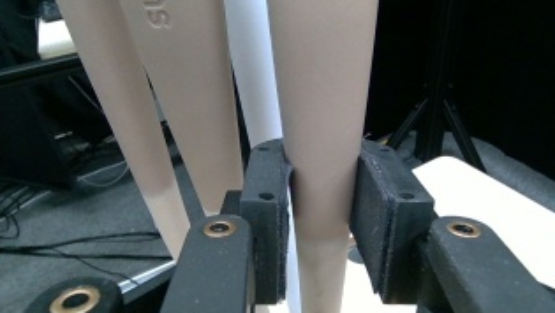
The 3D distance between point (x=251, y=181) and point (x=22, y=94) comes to 152 cm.
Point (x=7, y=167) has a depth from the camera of 167 cm.
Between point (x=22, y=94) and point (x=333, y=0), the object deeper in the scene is point (x=22, y=94).
